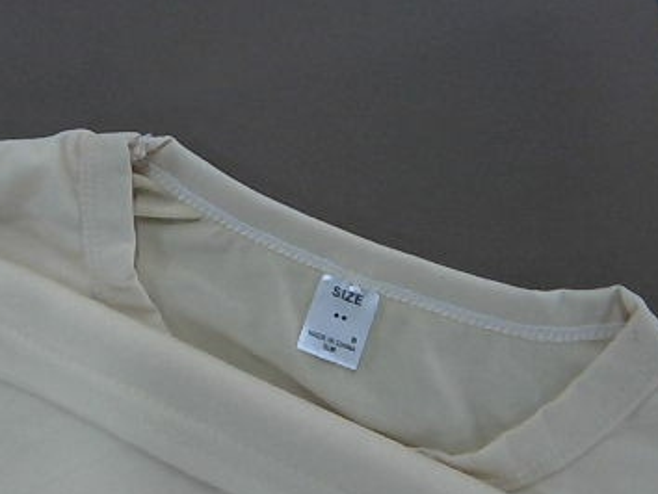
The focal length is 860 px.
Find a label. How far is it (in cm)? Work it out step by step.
Location: (339, 320)
Endpoints: (326, 358), (351, 282)
Size in pixels = √((351 - 326)² + (358 - 282)²) = 80 px
Real size ≈ 2.6 cm
Depth = focal length × real size / size in pixels = 860 × 2.6 / 80 = 27.9 cm
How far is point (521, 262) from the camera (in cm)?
27.6
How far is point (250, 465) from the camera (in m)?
0.282
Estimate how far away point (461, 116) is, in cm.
27.9
